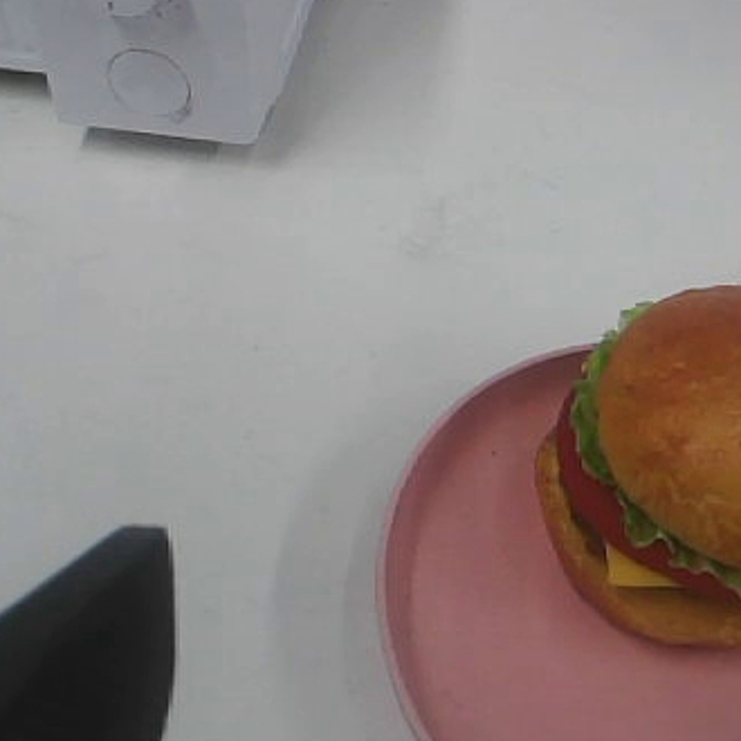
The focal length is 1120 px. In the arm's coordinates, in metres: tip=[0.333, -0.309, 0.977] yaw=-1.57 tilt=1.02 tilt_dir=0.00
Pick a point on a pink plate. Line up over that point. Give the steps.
Pink plate: at (510, 719)
Going straight down, the gripper lands: below the picture
Gap right in the picture ≈ 0.005 m
Gap up in the picture ≈ 0.063 m
Picture right, in the arm's axes = (cos(yaw), sin(yaw)) = (cos(-1.57), sin(-1.57)) = (0.001, -1.000)
Picture up, in the arm's axes = (-sin(yaw), cos(yaw)) = (1.000, 0.001)
Move = gap right × picture right + gap up × picture up = 0.005 × (0.001, -1.000) + 0.063 × (1.000, 0.001) = (0.063, -0.005) m
New position = tip + move = (0.333, -0.309) + (0.063, -0.005) = (0.396, -0.314) m
Distance to move = √(0.063² + (-0.005)²) = 0.063 m
Lined up before moving (within 0.02 m)? 0.063 ≥ 0.02, so no
